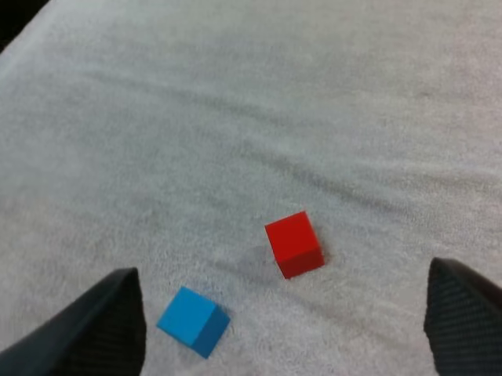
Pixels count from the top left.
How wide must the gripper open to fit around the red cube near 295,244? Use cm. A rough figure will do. 4 cm
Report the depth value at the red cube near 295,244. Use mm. 401 mm
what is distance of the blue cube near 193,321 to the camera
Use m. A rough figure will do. 0.38 m
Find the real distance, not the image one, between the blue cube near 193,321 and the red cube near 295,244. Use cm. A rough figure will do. 10 cm
